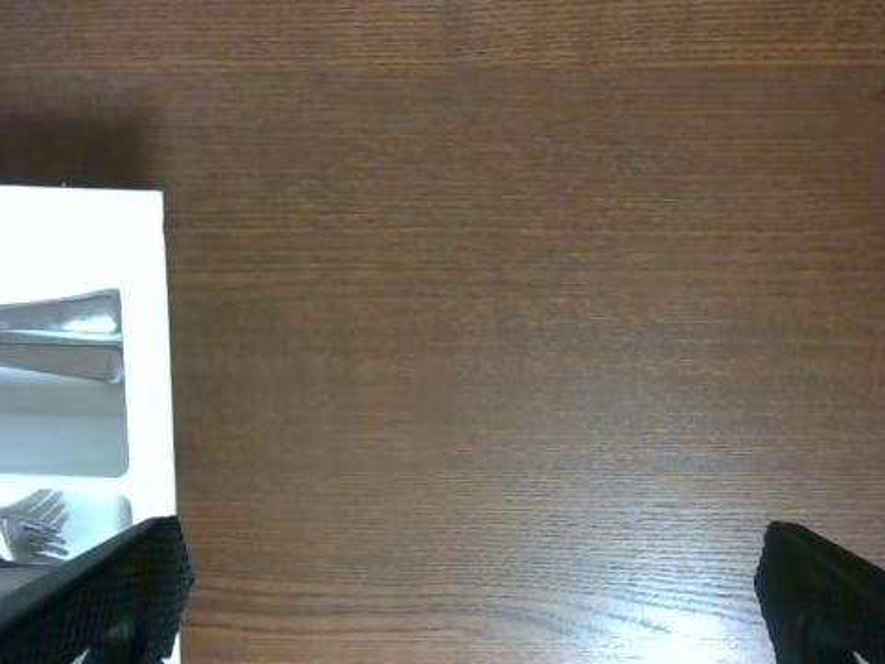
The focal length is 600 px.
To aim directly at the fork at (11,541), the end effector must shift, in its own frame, down.
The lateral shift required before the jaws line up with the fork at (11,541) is 22.3 centimeters to the left.
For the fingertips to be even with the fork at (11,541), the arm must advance 14.6 centimeters.
